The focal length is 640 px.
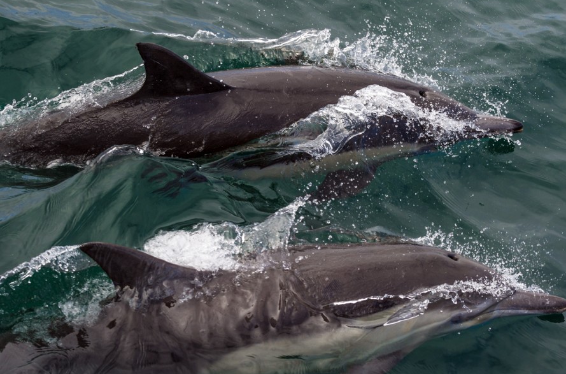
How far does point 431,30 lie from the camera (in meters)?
10.8

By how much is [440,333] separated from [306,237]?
1509mm

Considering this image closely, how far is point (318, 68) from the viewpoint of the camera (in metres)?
7.84

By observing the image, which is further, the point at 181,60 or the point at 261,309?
the point at 181,60

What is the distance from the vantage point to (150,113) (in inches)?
269

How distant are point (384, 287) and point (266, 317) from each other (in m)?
1.03

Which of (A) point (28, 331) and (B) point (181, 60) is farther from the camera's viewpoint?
(B) point (181, 60)

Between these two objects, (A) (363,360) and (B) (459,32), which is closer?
(A) (363,360)

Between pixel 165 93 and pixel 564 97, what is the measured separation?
6.41 meters

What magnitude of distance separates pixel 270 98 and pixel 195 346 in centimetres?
325

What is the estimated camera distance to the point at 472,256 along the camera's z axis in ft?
22.0

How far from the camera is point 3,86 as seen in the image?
27.1 feet

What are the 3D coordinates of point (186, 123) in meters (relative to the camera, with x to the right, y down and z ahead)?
(-1.04, -0.68, 6.92)

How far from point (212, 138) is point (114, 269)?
2.50 m

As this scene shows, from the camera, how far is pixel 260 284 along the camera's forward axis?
5228mm

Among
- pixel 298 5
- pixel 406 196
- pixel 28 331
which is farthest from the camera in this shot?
pixel 298 5

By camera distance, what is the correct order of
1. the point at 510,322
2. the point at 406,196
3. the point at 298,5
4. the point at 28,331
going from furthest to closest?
the point at 298,5 > the point at 406,196 > the point at 510,322 > the point at 28,331

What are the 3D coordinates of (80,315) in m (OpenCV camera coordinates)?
(-1.59, 1.01, 5.04)

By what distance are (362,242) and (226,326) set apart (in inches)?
66.1

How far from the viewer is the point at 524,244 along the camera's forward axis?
7132 millimetres

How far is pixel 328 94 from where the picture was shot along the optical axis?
746 cm

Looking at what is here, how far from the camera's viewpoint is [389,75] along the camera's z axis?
8.20 metres

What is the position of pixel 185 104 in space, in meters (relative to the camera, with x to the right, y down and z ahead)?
(-1.05, -0.89, 6.90)
